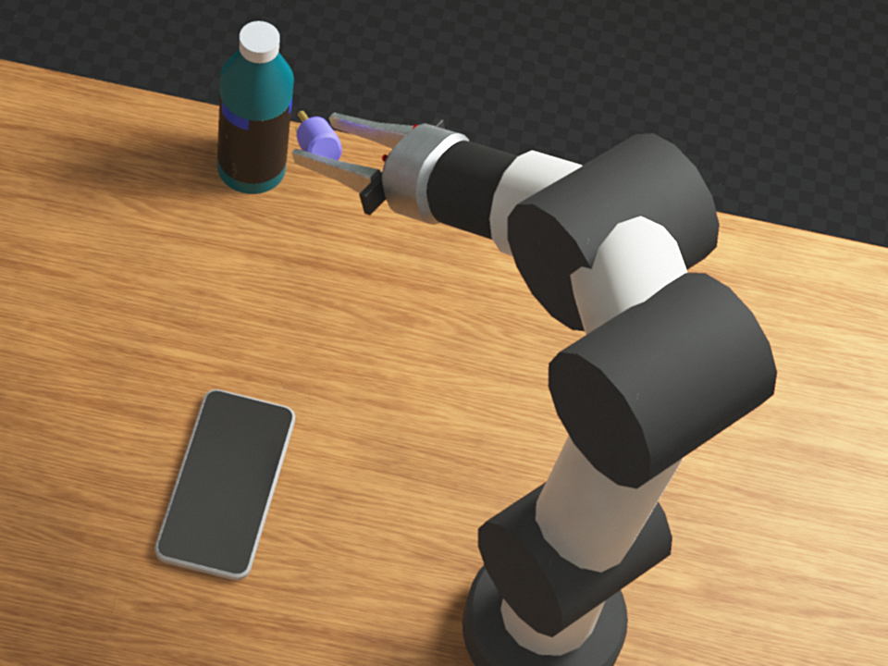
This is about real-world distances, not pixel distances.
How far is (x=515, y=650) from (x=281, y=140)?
457mm

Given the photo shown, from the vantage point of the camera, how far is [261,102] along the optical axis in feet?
5.452

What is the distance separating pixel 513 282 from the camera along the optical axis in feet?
5.732

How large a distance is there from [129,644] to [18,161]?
0.434m

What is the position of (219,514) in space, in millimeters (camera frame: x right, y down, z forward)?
(-167, 135, 1600)

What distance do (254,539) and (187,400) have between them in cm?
13.2

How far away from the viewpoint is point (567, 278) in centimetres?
131.9

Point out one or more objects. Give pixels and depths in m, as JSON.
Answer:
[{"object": "plug", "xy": [317, 137], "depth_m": 1.460}, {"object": "bottle", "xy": [254, 112], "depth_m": 1.669}]

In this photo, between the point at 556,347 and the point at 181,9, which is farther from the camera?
the point at 181,9

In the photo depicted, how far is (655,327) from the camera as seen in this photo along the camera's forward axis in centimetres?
121.7

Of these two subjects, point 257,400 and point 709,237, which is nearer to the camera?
point 709,237

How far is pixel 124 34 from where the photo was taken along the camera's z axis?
117.55 inches

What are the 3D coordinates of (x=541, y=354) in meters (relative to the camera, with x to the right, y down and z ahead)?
(0.078, 0.017, 1.714)

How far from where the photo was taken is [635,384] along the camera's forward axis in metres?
1.194

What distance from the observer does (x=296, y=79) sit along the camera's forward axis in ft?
9.775

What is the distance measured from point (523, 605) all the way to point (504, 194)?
0.959 feet

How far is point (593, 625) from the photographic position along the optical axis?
60.56 inches

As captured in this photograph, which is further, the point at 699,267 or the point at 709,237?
the point at 699,267
